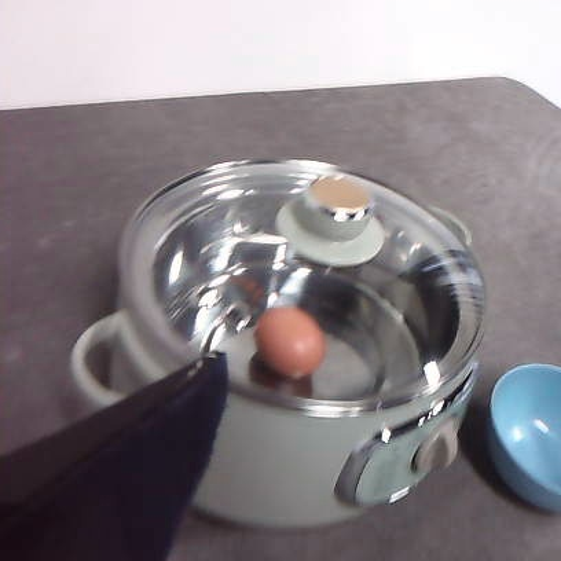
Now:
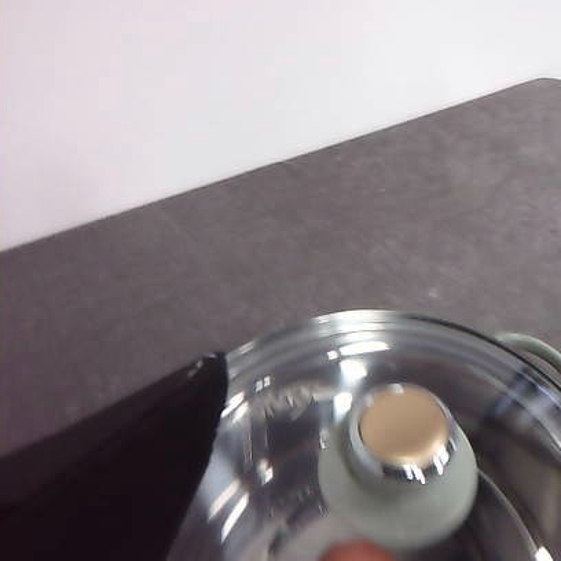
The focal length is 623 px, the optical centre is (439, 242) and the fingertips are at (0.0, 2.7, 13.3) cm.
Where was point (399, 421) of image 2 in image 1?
[338, 192]
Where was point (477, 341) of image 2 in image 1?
[404, 199]
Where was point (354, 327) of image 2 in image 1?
[315, 170]
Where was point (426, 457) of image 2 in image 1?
[351, 210]
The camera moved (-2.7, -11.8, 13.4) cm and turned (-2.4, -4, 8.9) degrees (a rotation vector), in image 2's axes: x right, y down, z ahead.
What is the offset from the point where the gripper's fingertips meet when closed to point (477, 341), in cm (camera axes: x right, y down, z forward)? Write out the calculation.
Same point in image 1: (404, 199)
Lens distortion: small
Corrected for the turn = (404, 199) rotated by (2.4, 4, -8.9) degrees = (439, 175)
Shift in y = 175 - 341 = -166 px
Pixels from centre = 175 - 242 = -67 px
Depth = (focal length · move down - pixels from centre · move ahead) / shift = (623 · (-11.8) - (-67) · 13.4) / (-166) = (-7351.4 - (-897.8)) / (-166) = -6453.6 / (-166) = 38.9 cm
Right of the camera = (x - centre x) · depth / focal length = (477 - 439) · 38.9 / 623 = 2.4 cm
Down from the camera = (y - centre y) · depth / focal length = (341 - 242) · 38.9 / 623 = 6.2 cm
Offset = (right, down, depth) - fingertips = (2.4, 6.2, 38.9) - (0.0, 2.7, 13.3) = (2.4, 3.5, 25.6) cm
Between the fingers? no
